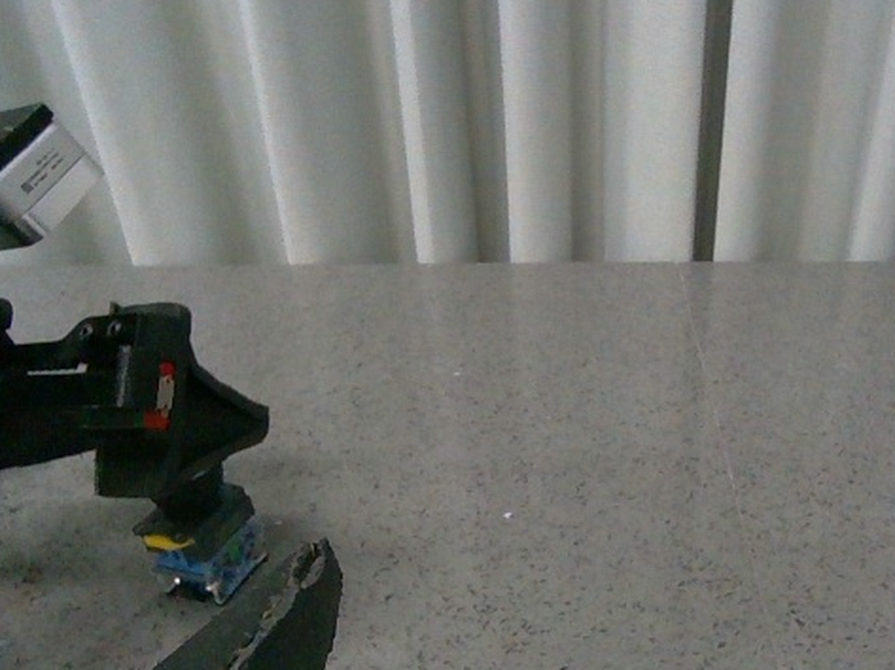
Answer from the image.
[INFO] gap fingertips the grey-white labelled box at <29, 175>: 239 millimetres
